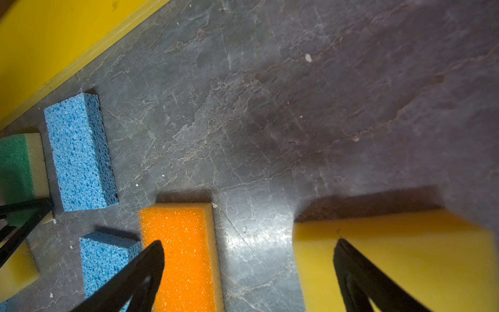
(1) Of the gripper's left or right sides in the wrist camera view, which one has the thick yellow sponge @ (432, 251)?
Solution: right
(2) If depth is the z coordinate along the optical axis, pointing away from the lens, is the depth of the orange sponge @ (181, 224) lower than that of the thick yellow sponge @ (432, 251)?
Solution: no
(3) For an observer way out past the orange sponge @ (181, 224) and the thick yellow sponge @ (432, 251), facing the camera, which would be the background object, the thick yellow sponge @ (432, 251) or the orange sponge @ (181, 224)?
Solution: the thick yellow sponge
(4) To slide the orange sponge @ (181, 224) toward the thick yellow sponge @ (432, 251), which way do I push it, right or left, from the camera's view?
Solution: right
